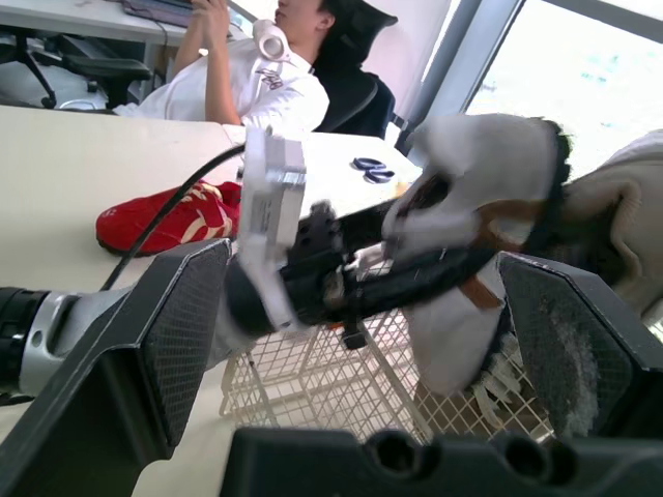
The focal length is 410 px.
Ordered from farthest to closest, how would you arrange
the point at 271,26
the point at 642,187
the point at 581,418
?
the point at 271,26 → the point at 642,187 → the point at 581,418

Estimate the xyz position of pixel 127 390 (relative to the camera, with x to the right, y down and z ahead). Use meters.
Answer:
(-0.031, 0.022, 0.061)

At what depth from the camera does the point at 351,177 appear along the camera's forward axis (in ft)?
2.291

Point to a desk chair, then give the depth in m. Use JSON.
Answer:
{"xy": [364, 99], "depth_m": 0.919}

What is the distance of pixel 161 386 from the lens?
65mm

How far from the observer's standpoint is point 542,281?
8.4 cm

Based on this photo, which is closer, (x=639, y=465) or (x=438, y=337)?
(x=639, y=465)

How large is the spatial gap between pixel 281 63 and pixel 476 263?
2.894 ft

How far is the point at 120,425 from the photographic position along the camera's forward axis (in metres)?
0.061

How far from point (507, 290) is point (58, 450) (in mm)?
95

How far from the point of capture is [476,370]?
17.4 cm

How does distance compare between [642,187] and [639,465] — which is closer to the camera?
[639,465]

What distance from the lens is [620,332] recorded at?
0.207 ft

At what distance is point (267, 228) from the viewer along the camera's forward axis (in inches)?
6.80

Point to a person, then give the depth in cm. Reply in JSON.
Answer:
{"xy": [250, 88], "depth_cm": 92.0}

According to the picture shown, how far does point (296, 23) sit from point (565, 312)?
100.1cm

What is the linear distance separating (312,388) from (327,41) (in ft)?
2.904

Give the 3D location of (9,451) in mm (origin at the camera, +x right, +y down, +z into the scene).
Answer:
(-39, 24, 48)

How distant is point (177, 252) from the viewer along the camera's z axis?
8.3 centimetres
